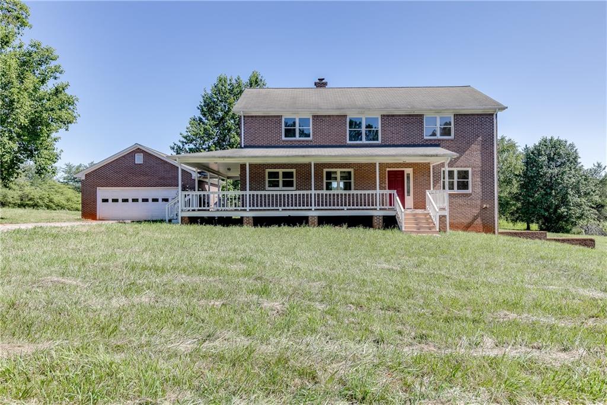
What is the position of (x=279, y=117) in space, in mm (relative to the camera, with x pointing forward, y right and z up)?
(17609, -1295, 4589)

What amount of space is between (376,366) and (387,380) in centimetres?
19

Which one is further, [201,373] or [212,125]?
[212,125]

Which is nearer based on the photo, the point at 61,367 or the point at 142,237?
the point at 61,367

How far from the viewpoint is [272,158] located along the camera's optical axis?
14.5m

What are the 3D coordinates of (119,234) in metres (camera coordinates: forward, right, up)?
(10.32, -5.82, -1.00)

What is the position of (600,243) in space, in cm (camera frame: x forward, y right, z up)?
(1870, 1703, -233)

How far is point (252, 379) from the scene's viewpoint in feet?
8.69

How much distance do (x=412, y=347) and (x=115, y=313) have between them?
3.41m

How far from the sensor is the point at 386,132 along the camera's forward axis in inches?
693

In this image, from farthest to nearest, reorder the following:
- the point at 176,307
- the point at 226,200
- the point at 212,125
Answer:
the point at 212,125 > the point at 226,200 > the point at 176,307

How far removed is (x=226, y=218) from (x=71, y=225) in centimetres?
728

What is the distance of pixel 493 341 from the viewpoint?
11.4 ft

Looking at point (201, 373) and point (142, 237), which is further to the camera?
point (142, 237)

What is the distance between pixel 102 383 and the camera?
98.8 inches

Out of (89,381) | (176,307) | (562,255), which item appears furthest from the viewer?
(562,255)

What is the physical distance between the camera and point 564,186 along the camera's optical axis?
1025 inches

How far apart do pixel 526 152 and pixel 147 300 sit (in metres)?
34.0

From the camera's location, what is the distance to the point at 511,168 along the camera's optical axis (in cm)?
3619

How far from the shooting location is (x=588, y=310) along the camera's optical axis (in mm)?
4602

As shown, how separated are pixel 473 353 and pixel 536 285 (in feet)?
12.3

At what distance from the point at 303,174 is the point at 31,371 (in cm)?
1484

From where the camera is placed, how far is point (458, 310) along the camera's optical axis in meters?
4.43
